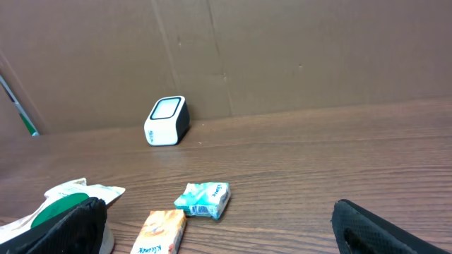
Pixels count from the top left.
Whats the length of the crinkled pale-green plastic packet
Measure in centimetres. Roughly is fine.

Somewhere around 8 cm.

Give your best guess for how wide the crinkled pale-green plastic packet is. Measure in centimetres. Roughly is fine.

Roughly 5 cm.

